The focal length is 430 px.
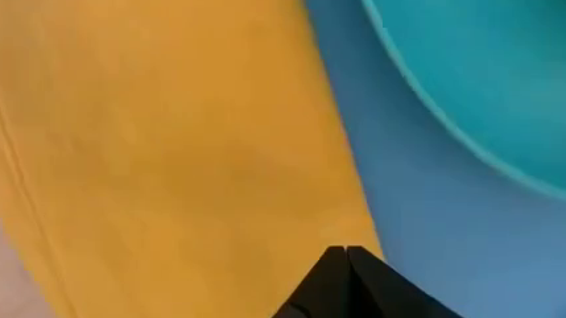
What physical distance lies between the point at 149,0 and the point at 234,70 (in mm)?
36

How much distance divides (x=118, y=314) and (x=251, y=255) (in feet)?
0.18

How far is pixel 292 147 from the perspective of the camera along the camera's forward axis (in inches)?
6.45

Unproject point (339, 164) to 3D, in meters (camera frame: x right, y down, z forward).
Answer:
(0.022, 0.002, 0.168)

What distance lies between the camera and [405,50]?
16.1 centimetres

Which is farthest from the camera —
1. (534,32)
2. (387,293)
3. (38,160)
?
(534,32)

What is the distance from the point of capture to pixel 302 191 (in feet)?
0.55

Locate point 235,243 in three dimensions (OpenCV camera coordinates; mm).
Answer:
(-18, 33, 165)

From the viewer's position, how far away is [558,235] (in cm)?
19.1

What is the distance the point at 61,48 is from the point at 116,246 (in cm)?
7.2

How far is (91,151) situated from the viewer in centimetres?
15.4

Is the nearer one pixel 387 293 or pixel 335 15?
pixel 387 293

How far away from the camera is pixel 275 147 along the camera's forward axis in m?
0.16

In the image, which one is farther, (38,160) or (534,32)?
(534,32)

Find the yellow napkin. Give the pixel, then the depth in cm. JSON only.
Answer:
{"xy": [141, 141], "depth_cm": 15.7}

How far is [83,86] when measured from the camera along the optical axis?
0.15 m

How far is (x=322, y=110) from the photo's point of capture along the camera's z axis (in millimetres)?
164

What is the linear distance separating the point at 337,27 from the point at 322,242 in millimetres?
83
